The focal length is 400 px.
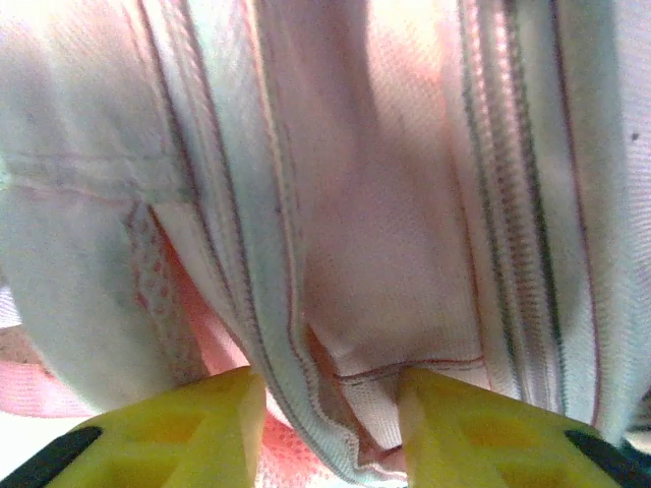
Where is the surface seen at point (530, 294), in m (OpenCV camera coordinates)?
(0.041, 0.010, 0.078)

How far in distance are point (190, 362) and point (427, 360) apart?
0.051 metres

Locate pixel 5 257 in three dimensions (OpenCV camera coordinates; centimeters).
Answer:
(-6.0, 0.3, 7.3)

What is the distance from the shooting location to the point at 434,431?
0.065 metres

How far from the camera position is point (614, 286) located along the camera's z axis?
0.075 m

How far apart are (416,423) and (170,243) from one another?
2.29 inches

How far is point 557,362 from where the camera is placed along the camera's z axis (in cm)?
8.2

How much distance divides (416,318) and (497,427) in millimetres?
26

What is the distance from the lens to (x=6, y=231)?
0.072 metres

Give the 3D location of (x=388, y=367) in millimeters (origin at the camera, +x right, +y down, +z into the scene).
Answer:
(14, 28, 90)

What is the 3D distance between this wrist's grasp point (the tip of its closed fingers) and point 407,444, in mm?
21

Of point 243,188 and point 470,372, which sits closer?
point 243,188

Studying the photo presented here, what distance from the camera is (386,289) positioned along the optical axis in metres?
0.085

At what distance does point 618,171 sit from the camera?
0.066 m

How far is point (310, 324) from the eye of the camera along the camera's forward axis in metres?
0.089

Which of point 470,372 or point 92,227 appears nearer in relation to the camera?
point 92,227

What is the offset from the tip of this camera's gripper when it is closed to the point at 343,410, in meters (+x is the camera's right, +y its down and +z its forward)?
(0.003, 0.004, -0.002)

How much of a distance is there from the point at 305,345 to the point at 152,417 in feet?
0.104

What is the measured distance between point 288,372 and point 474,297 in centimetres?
4.2

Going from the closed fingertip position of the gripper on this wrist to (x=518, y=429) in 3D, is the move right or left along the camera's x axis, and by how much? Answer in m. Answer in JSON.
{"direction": "right", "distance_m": 0.031}

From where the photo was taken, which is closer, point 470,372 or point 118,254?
point 118,254

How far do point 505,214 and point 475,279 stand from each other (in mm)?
15

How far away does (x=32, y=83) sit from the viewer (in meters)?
0.064

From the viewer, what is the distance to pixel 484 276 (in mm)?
80
